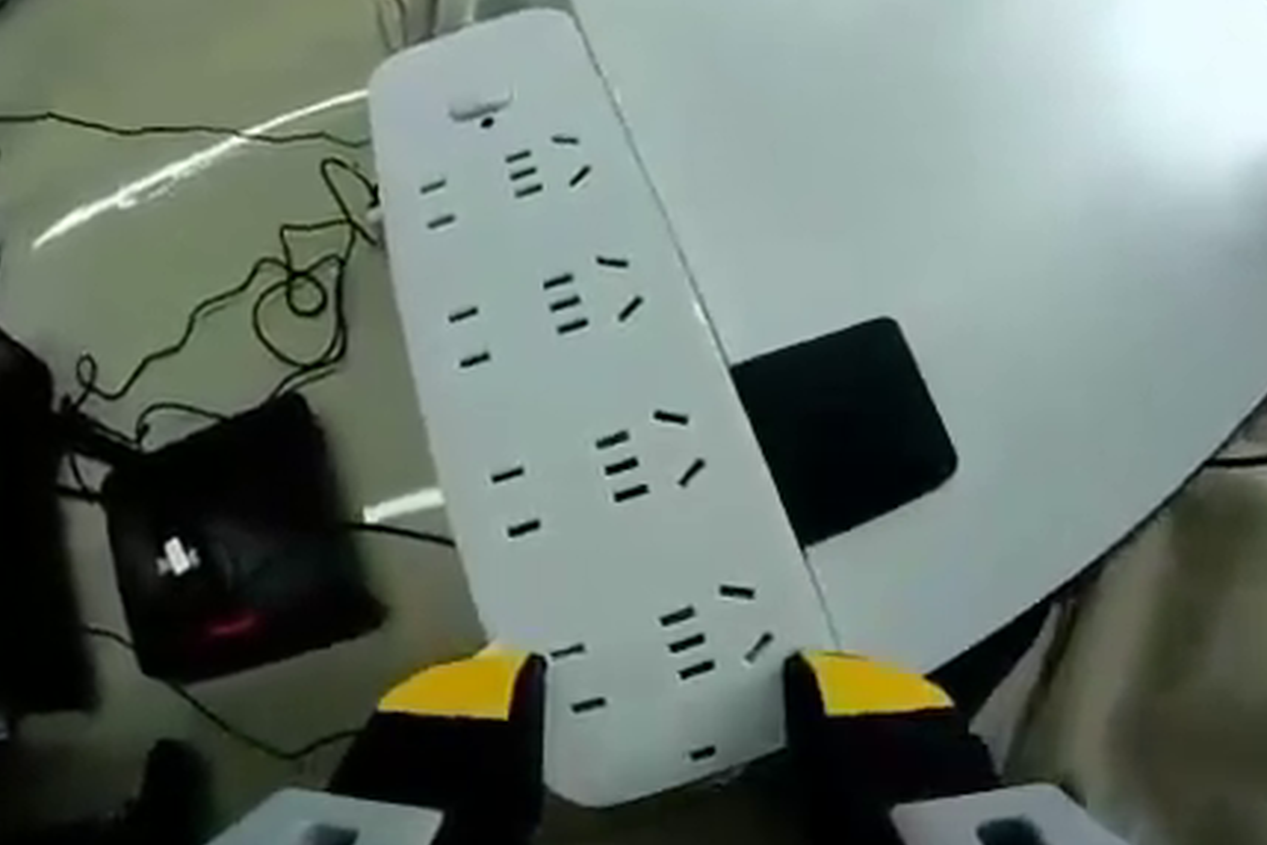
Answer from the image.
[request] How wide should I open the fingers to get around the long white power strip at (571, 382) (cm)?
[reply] 7.2 centimetres
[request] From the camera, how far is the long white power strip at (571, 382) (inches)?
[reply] 5.6 inches
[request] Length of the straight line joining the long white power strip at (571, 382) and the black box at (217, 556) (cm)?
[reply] 87.5 centimetres
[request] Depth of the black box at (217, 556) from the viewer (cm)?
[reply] 70.6 centimetres
